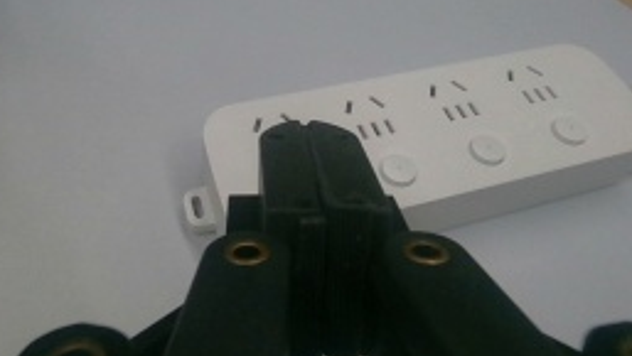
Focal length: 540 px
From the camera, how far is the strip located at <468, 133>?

It's 24.1 cm away.

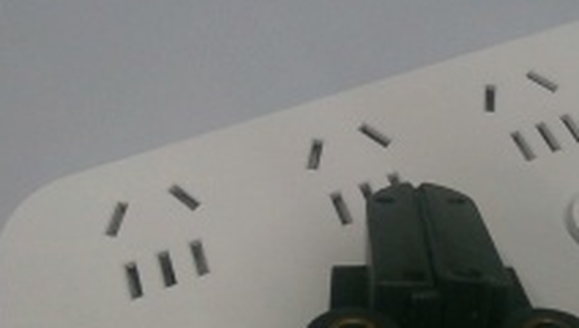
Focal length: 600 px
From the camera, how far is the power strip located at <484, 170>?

It's 12.2 cm away.

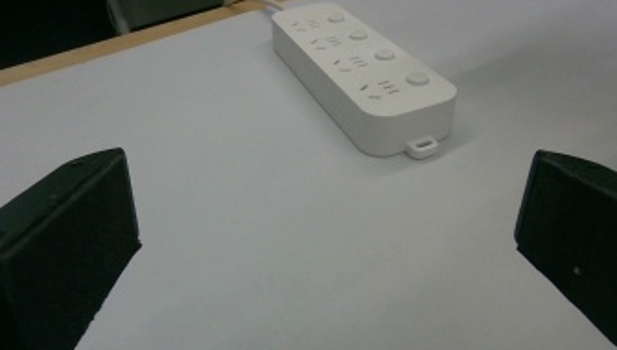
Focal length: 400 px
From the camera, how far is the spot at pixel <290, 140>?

It's 28.2 cm away.

